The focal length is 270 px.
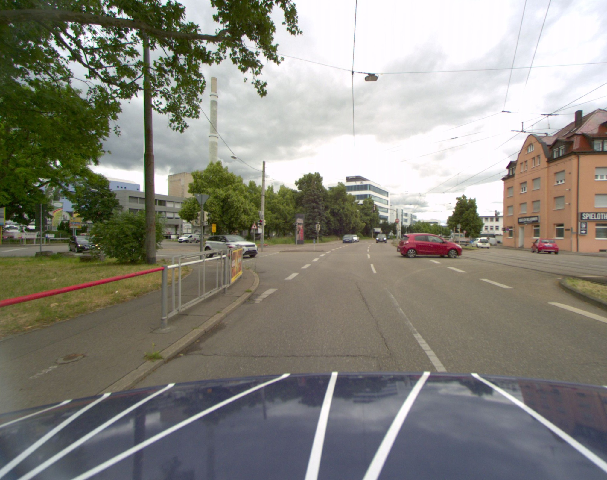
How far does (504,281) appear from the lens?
8.47 m

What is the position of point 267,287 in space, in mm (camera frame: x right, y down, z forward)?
(-1101, 1552, 9101)

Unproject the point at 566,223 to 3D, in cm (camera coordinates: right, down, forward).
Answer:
(3212, -200, 2947)

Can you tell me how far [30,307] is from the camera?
19.8ft

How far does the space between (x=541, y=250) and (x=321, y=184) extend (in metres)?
43.0

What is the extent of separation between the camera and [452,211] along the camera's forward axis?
7105 centimetres

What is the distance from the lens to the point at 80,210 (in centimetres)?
5056

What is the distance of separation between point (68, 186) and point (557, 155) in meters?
52.1

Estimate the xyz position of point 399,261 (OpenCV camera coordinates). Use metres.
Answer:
(5.52, 1.24, 14.93)

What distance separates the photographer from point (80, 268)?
1422 cm

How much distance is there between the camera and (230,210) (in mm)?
44489

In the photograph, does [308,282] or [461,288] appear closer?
[461,288]

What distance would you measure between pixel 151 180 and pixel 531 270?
17.4m

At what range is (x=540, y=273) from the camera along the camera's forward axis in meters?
10.2

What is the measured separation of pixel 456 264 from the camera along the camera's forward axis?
43.7ft

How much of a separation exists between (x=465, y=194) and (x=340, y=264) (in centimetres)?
7138

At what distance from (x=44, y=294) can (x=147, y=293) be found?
7.02ft

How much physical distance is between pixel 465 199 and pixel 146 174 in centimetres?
7806

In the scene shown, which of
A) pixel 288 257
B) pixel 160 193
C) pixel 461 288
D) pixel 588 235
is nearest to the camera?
pixel 461 288

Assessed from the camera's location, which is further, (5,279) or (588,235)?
(588,235)

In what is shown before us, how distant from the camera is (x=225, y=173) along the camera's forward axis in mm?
45955

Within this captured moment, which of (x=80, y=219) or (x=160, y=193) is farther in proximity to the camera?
(x=160, y=193)

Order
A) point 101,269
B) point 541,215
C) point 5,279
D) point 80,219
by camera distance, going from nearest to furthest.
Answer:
1. point 5,279
2. point 101,269
3. point 541,215
4. point 80,219
